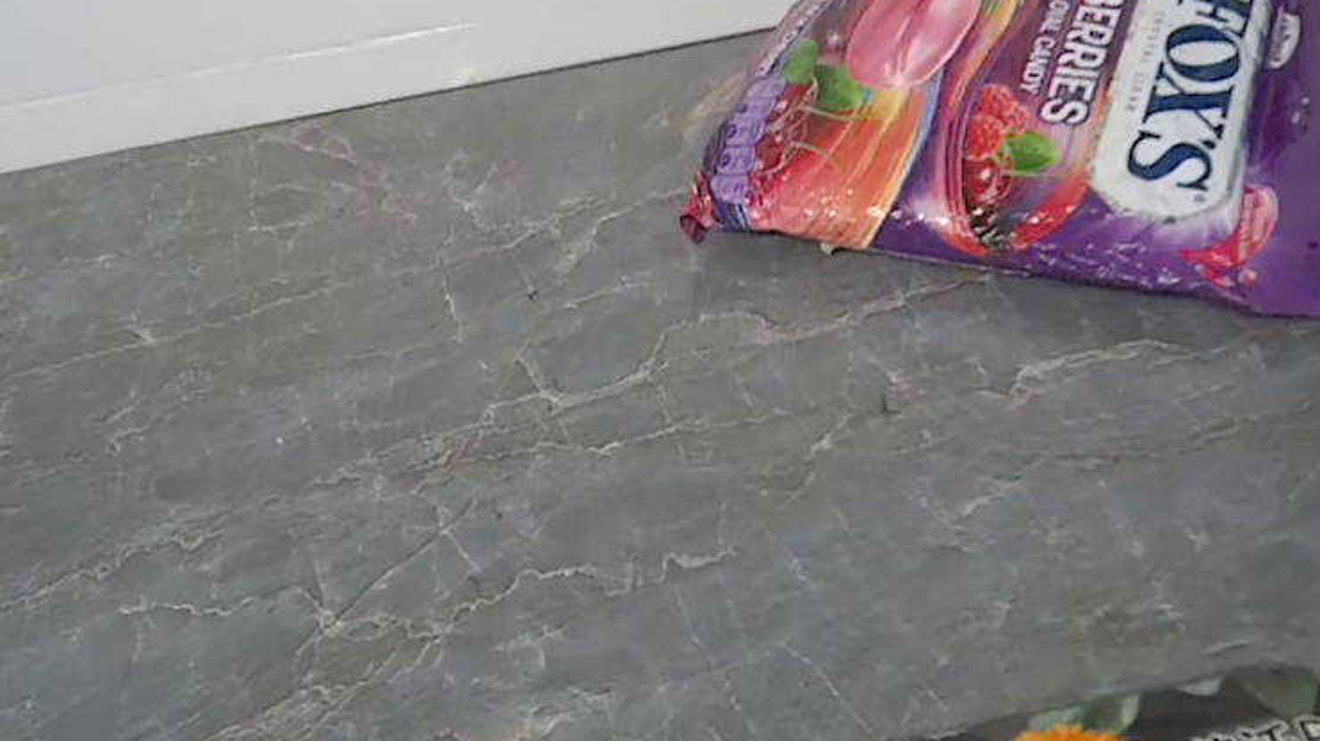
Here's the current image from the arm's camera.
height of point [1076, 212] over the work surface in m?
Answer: Its height is 0.018 metres.
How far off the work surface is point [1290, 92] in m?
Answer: It's 0.023 metres up.
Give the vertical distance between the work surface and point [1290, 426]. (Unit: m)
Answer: It's 0.000 metres up.
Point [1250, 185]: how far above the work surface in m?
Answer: Its height is 0.018 metres.
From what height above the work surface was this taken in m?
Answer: The camera is at 0.206 metres.
